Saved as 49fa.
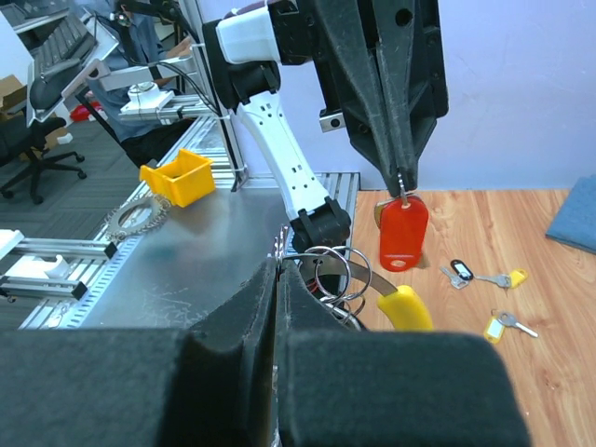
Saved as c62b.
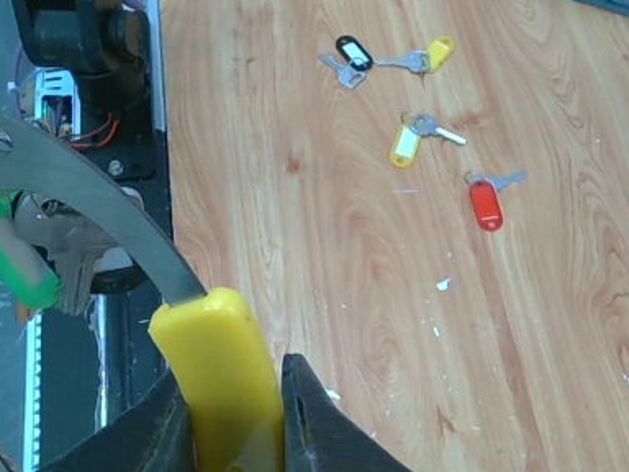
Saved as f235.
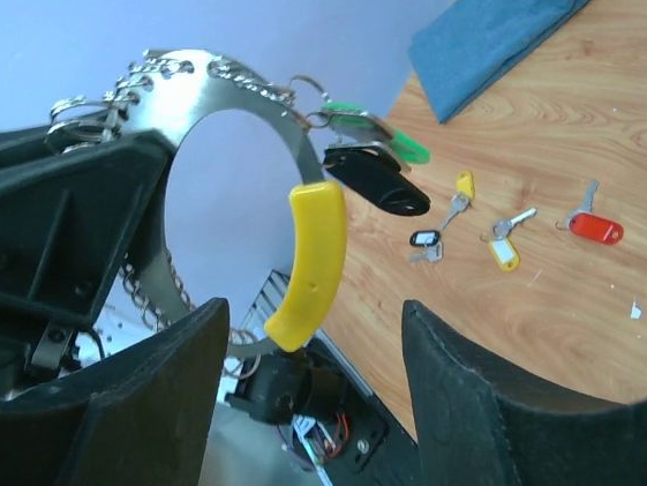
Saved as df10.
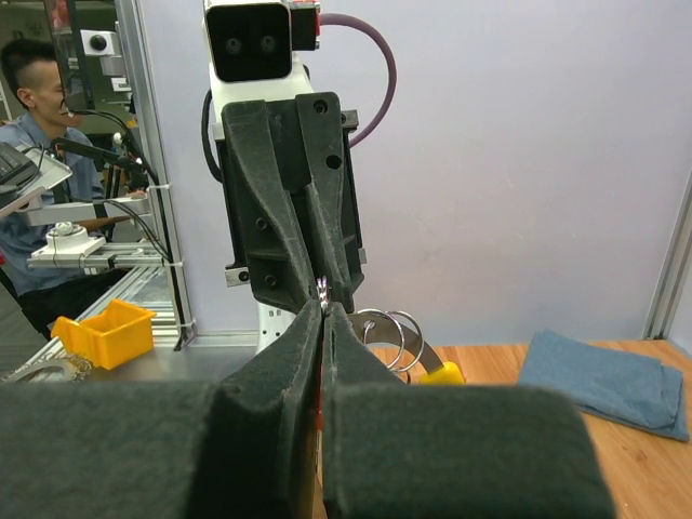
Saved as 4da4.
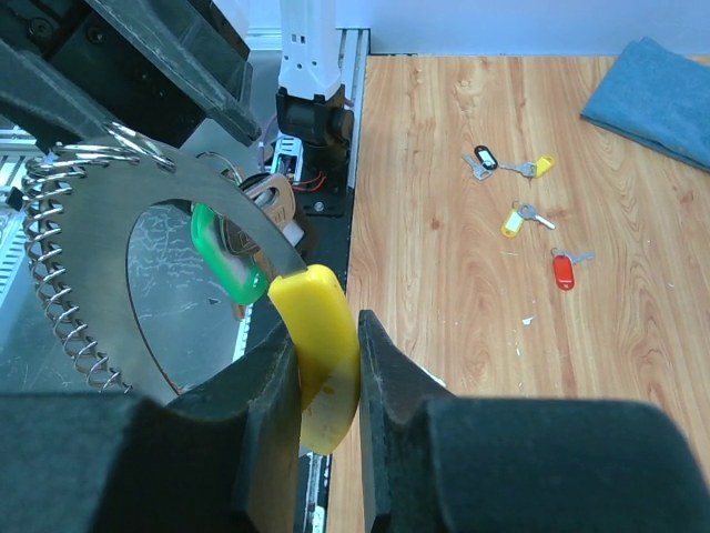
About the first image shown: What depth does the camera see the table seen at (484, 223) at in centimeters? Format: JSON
{"estimate_cm": 68.6}
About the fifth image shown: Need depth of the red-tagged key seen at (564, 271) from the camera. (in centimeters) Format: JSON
{"estimate_cm": 55.2}
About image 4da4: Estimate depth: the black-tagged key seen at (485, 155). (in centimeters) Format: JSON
{"estimate_cm": 64.4}
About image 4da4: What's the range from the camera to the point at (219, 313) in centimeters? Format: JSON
{"estimate_cm": 55.6}
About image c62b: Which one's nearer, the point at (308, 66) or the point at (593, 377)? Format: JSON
{"estimate": "point at (593, 377)"}
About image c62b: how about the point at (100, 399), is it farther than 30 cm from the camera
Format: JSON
{"estimate": true}
